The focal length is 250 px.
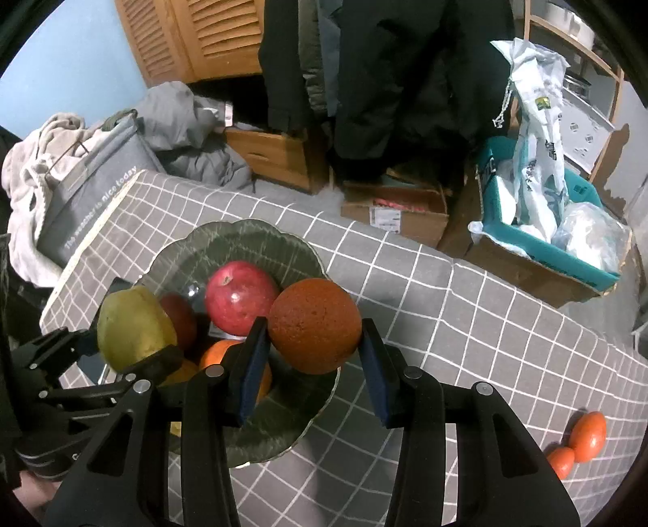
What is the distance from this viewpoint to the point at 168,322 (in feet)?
0.49

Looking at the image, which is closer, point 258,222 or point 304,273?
point 304,273

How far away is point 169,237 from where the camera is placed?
12.86 inches

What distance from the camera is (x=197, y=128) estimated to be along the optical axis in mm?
593

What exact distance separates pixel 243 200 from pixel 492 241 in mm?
371

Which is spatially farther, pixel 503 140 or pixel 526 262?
pixel 503 140

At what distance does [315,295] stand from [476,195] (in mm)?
423

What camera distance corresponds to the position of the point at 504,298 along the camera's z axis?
20.1 cm

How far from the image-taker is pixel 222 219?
0.31m

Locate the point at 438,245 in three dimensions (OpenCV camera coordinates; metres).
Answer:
(0.322, -0.045, 0.591)

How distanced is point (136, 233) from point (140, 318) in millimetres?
290

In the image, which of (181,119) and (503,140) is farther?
(181,119)

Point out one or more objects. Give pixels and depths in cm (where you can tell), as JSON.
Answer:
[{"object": "orange", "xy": [315, 330], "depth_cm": 9.8}, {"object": "red apple", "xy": [241, 298], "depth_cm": 20.2}, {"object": "teal bin", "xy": [539, 243]}]

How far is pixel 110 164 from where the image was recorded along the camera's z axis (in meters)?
0.35

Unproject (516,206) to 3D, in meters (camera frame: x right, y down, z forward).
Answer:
(0.370, -0.102, 0.335)

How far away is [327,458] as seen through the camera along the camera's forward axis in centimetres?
16.2

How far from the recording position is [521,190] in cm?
31.2

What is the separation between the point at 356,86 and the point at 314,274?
30.1cm
